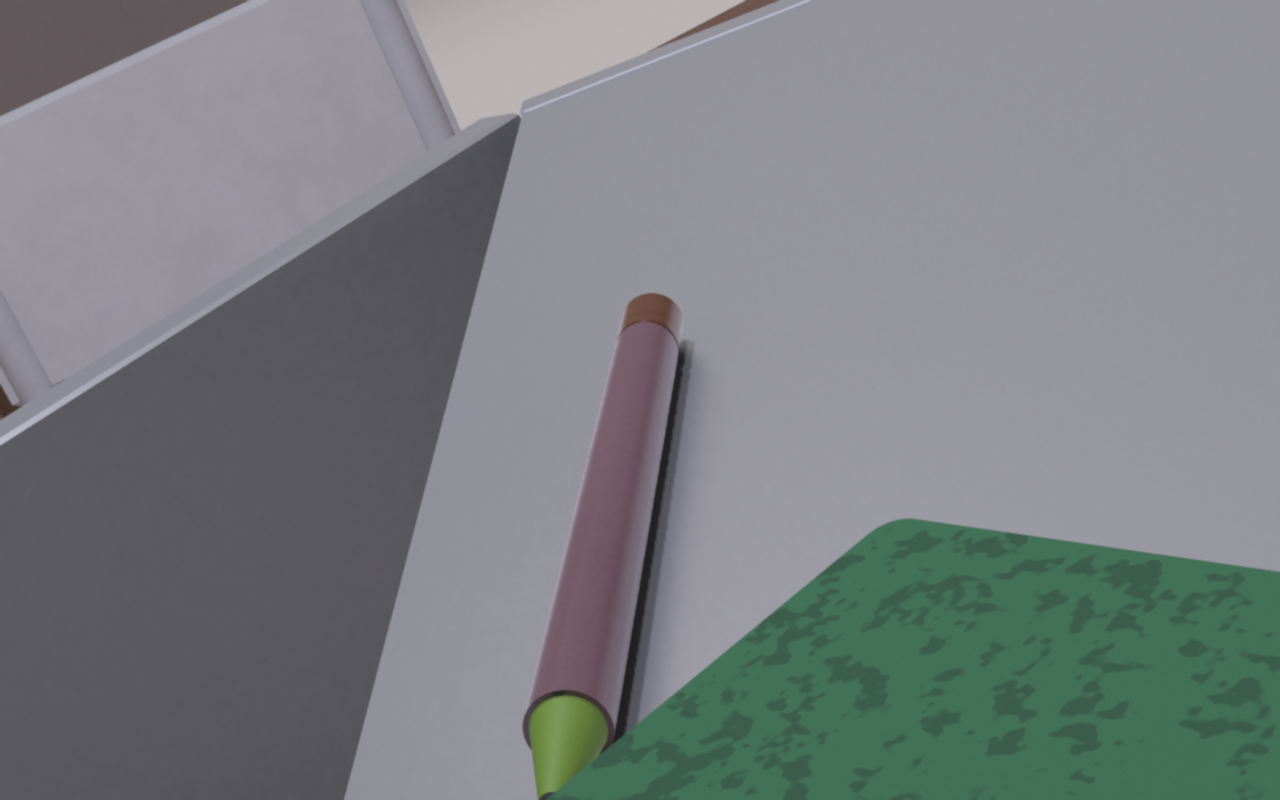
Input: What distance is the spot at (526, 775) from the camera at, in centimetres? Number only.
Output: 20.3
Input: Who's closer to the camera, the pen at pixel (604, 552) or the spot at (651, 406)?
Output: pen at pixel (604, 552)
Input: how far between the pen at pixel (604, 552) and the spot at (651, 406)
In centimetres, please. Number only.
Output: 4.2
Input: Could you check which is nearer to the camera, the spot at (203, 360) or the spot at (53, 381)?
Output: spot at (203, 360)
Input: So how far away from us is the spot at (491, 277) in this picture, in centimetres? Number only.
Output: 37.0
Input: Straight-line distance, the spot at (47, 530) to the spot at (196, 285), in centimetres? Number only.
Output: 124.5
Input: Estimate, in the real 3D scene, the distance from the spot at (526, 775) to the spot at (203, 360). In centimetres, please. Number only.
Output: 24.7
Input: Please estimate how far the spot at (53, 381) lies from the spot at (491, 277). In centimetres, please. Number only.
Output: 129.8
